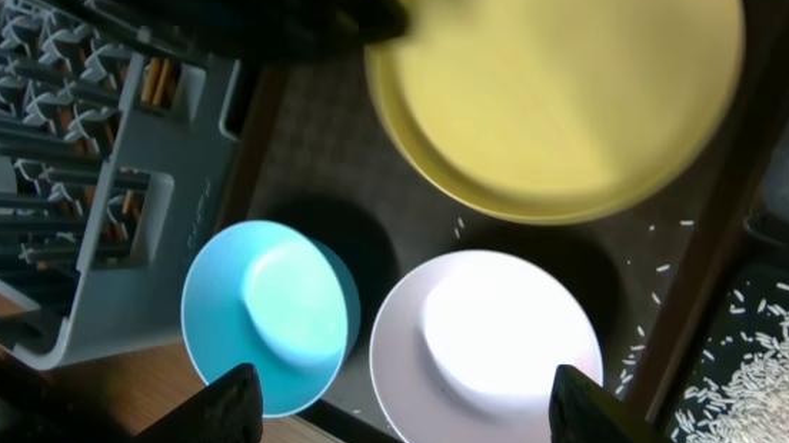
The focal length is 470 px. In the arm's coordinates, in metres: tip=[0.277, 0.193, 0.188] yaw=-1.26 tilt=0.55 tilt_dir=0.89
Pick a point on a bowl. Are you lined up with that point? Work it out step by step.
Bowl: at (482, 323)
Spot straight below the gripper: (503, 303)
Error right in the image ≈ -0.013 m
Error up in the image ≈ -0.013 m
Image right, in the arm's axes = (cos(yaw), sin(yaw)) = (cos(-1.26), sin(-1.26)) = (0.306, -0.952)
Image up, in the arm's axes = (-sin(yaw), cos(yaw)) = (0.952, 0.306)
Move = error right × image right + error up × image up = -0.013 × (0.306, -0.952) + (-0.013) × (0.952, 0.306) = (-0.016, 0.008) m
New position = tip + move = (0.277, 0.193) + (-0.016, 0.008) = (0.261, 0.201) m
Length of the move = √((-0.016)² + 0.008²) = 0.018 m
Lined up (within 0.02 m)? 0.018 < 0.02, so yes
